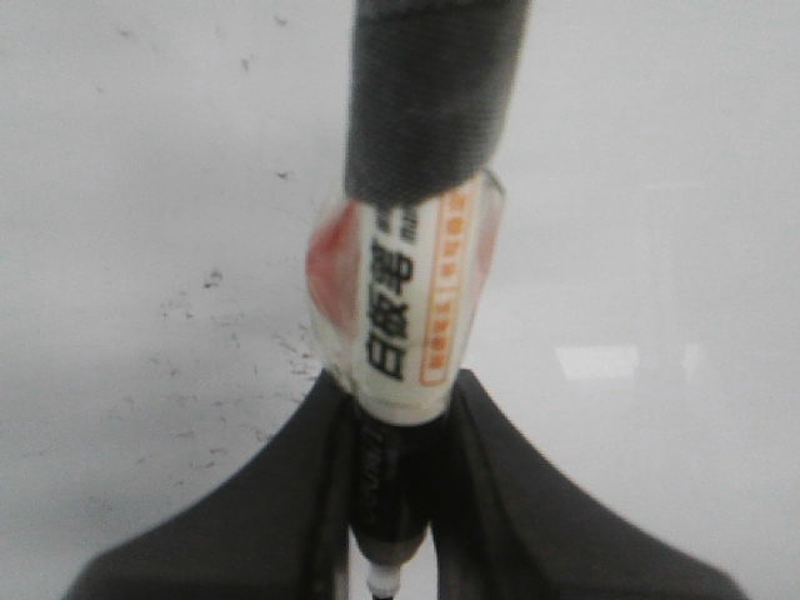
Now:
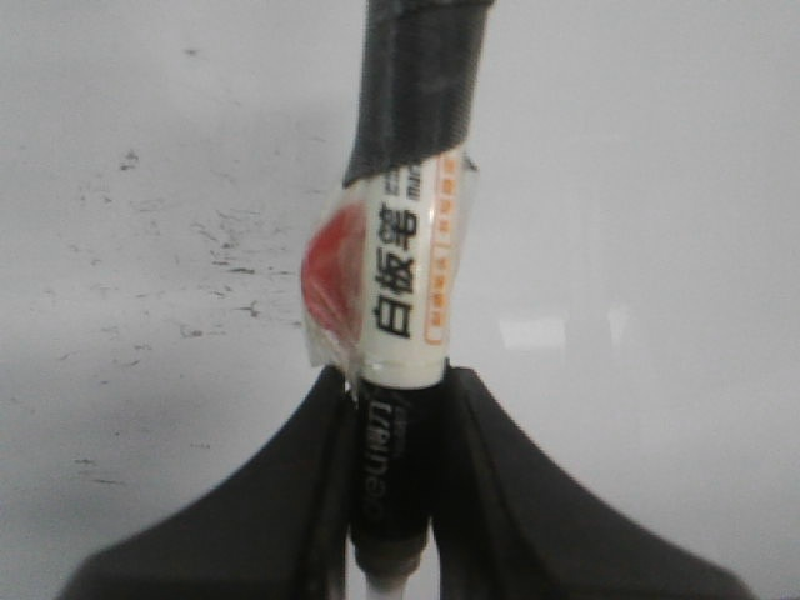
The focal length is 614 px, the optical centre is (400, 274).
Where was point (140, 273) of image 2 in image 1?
[219, 383]
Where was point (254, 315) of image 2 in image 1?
hidden
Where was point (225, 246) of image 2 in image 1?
[305, 357]
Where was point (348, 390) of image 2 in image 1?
on the gripper
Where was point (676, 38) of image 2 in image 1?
out of view
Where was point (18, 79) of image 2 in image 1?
[103, 206]
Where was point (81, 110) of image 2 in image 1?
[165, 233]
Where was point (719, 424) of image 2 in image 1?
out of view
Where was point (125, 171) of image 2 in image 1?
[207, 289]
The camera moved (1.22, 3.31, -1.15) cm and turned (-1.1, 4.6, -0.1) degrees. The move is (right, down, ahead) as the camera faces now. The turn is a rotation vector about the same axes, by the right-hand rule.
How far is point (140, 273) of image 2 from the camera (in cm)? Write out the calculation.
Same point in image 1: (219, 383)
Lens distortion: small
Corrected for the turn = (219, 383) rotated by (1.1, -4.6, 0.1) degrees = (165, 373)
Shift in y = 373 − 273 = 100 px
Pixels from centre = 373 − 274 = 99 px
Depth = (focal length × move down − pixels from centre × move ahead) ÷ shift = (614 × 3.31 − 99 × (-1.15)) ÷ 100 = (2032.34 − (-113.85)) ÷ 100 = 2146.19 ÷ 100 = 21.5 cm
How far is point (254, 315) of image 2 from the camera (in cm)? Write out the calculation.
Same point in image 1: hidden, so can't triangulate
Depth ≈ 22.8 cm
